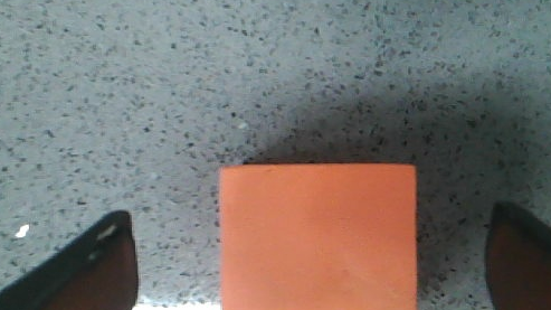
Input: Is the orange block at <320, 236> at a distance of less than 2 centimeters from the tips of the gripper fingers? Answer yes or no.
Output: no
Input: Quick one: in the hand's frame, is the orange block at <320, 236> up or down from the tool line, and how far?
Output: 2.5 centimeters down
